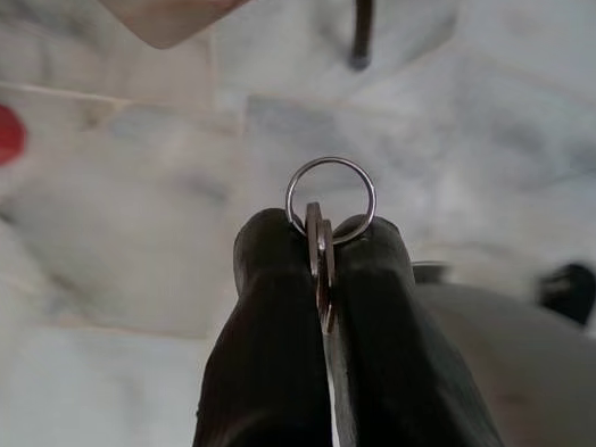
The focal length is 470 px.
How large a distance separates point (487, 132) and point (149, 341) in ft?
1.719

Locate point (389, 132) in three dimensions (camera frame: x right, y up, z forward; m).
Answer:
(0.115, 0.116, 0.591)

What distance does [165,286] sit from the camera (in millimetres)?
621

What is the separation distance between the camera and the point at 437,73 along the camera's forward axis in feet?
1.908

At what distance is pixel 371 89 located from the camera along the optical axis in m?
0.586

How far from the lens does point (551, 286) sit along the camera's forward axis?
0.594m

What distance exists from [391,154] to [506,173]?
0.475 feet

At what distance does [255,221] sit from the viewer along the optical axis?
0.100 m

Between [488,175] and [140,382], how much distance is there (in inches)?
21.45

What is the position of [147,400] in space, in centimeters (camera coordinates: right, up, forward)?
(-21.3, -25.1, 64.5)

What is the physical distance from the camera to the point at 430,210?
597mm

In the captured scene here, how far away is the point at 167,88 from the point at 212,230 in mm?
192

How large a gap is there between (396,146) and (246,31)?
239 mm

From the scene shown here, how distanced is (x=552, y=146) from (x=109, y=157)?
22.29 inches

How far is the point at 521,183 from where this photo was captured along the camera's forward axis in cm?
58.8

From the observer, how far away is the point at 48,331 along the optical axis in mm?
642

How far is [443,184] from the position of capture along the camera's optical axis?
59.3 cm

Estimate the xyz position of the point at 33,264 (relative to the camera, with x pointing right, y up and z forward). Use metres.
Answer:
(-0.367, -0.057, 0.626)
